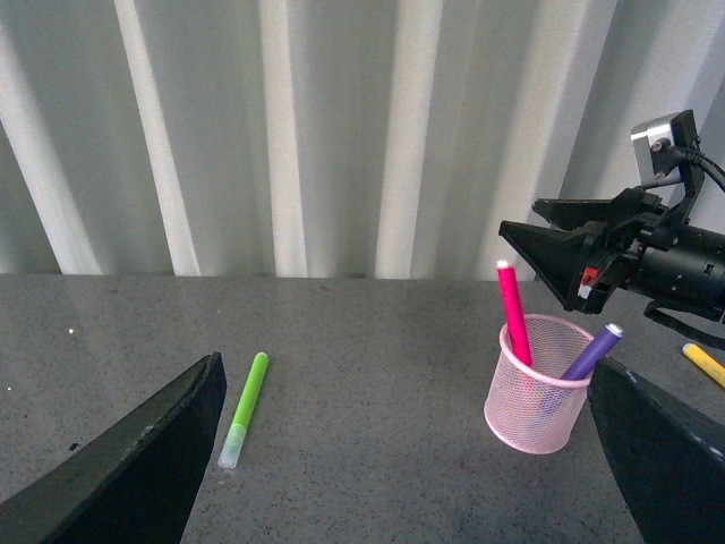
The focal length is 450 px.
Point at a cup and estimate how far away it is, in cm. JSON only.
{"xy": [532, 408], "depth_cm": 37.9}
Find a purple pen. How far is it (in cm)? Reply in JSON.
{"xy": [610, 334], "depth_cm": 35.4}
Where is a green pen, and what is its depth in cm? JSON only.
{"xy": [240, 424], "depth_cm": 41.0}
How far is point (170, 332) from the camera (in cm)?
53.8
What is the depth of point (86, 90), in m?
0.531
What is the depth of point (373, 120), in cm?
57.1
